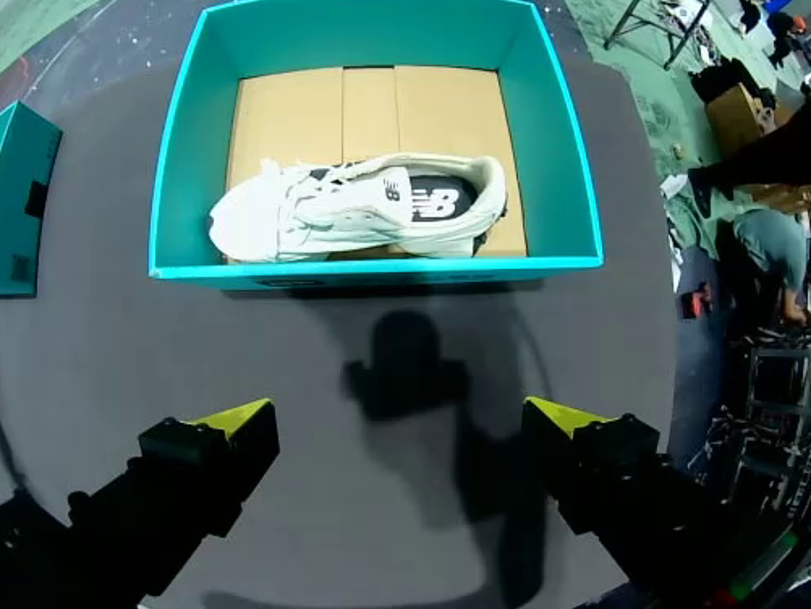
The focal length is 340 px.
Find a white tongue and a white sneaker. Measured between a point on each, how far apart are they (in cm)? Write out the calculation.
White tongue: pixel (382, 193), depth ≈ 28.5 cm
White sneaker: pixel (433, 204), depth ≈ 33.2 cm
Gap in the image plane ≈ 4.7 cm
Depth gap = 33.2 - 28.5 = 4.7 cm
Total distance = sqrt(gap in the image plane^2 + depth gap^2) = sqrt(4.7^2 + 4.7^2) = 6.6 cm
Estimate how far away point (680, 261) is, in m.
1.192
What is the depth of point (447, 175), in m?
0.326
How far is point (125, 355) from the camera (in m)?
0.336
